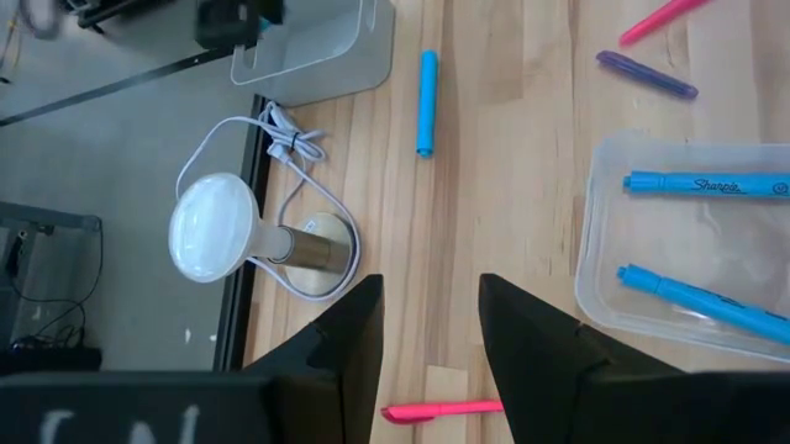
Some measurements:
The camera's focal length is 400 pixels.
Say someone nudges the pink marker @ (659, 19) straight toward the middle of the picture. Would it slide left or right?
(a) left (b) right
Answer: a
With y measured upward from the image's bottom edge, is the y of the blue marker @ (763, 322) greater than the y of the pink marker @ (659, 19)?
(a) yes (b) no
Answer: b
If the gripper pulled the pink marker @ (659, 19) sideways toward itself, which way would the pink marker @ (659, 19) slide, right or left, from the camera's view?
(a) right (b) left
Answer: b
